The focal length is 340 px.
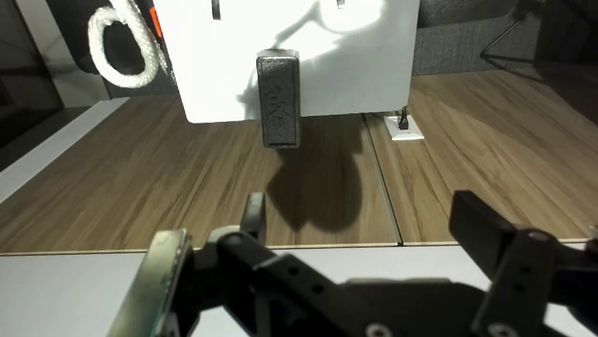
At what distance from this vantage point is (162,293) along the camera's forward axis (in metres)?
0.087

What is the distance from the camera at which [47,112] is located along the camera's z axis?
1385 millimetres

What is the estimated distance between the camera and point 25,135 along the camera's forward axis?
3.958 feet

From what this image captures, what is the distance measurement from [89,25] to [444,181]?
27.60 inches

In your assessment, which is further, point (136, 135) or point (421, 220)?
point (136, 135)

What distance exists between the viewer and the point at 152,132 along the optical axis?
1115 mm

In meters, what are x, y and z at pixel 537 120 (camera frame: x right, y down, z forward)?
(0.651, -0.131, 0.933)

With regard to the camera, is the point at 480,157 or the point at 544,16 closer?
the point at 480,157

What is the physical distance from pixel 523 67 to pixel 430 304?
147.2cm

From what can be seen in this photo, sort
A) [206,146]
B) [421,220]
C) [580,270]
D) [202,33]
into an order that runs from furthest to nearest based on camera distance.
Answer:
1. [206,146]
2. [421,220]
3. [202,33]
4. [580,270]

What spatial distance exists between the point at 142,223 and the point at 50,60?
1.026 meters

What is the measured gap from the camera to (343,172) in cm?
81.2

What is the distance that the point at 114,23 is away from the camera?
45.9 centimetres

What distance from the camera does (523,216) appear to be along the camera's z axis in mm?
645

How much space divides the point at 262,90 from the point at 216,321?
1.200 feet

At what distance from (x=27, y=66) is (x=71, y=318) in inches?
46.18

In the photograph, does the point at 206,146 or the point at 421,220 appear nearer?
the point at 421,220

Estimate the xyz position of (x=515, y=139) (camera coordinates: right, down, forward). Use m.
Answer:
(0.547, -0.074, 0.867)

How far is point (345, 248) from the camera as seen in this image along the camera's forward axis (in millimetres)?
619

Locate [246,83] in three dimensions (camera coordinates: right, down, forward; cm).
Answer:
(-6.7, -11.0, 44.0)

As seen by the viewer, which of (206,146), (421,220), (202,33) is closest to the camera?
(202,33)

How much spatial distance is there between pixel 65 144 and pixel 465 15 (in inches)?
46.36

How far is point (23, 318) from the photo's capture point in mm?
563
